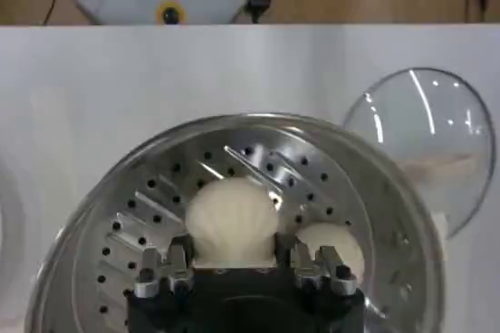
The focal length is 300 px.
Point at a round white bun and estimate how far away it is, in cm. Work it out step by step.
Position in the image: (323, 233)
Endpoints: (302, 229), (364, 261)
Size in the image = sqrt((364 - 302)^2 + (261 - 229)^2) = 70 px
Real size ≈ 6.4 cm
Distance from the camera = focal length * real size / size in the image = 300 * 6.4 / 70 = 27.4 cm
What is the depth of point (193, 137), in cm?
24.4
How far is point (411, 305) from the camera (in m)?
0.244
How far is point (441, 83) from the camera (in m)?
0.466
